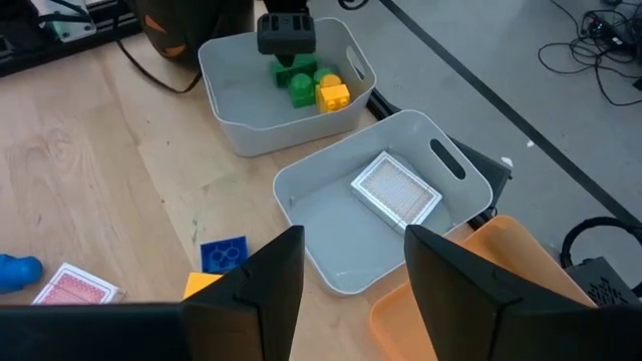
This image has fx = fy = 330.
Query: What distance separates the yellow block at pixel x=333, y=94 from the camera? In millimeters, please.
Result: The distance from the camera to the yellow block at pixel x=333, y=94 is 390 millimeters.
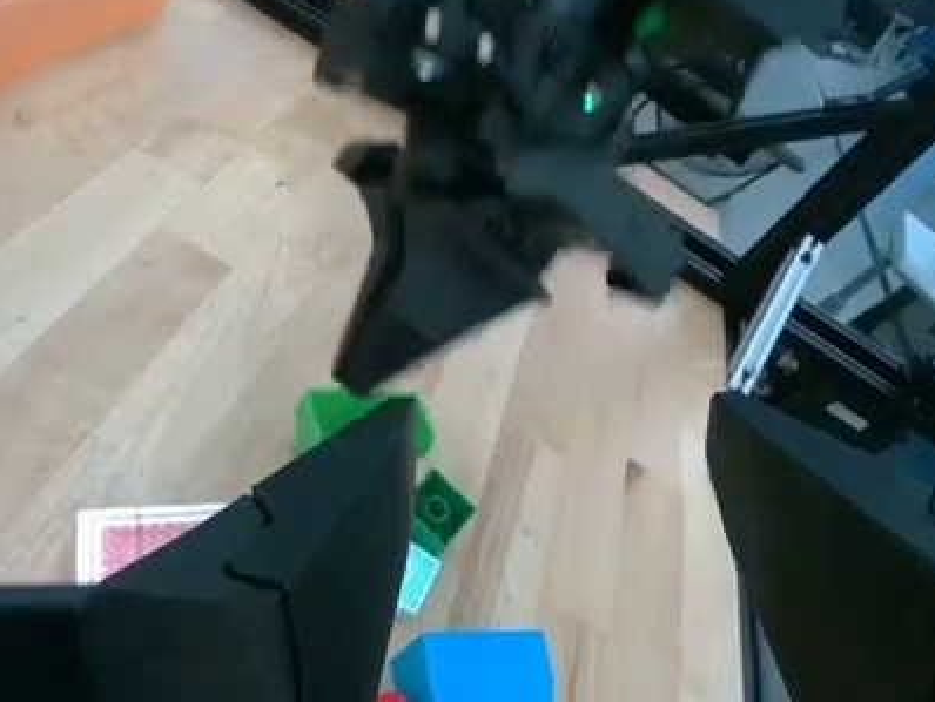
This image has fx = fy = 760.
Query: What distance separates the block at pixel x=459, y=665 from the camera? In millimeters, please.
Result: The distance from the camera to the block at pixel x=459, y=665 is 319 millimeters.
